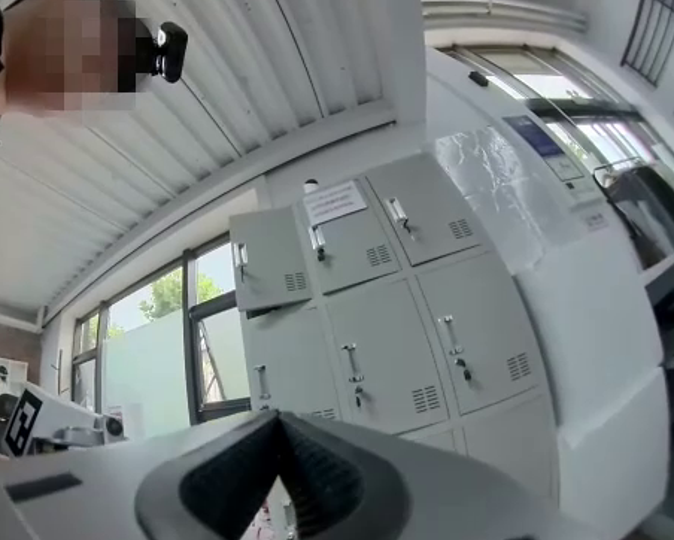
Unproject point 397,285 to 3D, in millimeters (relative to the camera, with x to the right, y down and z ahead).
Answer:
(188, 46, 705)

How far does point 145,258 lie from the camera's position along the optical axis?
1.73 metres

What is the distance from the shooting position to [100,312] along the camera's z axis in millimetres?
1813

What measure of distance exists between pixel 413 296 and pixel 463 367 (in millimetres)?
250

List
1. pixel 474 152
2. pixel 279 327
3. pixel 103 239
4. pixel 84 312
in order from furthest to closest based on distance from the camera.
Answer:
pixel 84 312 > pixel 103 239 > pixel 474 152 > pixel 279 327

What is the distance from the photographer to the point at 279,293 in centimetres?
72.1

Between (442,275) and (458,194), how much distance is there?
0.33 m

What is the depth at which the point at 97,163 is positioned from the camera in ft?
3.47

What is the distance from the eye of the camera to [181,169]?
1.51 m

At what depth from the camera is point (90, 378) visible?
1.53 meters

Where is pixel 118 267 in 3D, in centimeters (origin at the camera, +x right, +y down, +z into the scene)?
(-223.7, -10.5, 167.4)

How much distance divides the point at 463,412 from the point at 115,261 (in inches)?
115.63

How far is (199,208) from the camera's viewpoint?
1.69 meters

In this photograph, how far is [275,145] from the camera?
1635mm

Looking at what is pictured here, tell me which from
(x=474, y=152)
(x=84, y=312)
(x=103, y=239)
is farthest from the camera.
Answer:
(x=84, y=312)

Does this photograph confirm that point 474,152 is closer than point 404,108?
Yes

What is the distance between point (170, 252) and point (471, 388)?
241.3cm

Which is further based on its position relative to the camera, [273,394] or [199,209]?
[199,209]

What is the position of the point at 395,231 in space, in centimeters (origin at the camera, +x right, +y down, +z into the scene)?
(20.0, -13.0, 77.8)

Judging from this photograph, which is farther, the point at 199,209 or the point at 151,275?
the point at 151,275

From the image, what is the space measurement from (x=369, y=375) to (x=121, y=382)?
254.0 cm

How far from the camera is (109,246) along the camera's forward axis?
167.9 cm

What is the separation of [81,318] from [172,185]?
2.70 meters
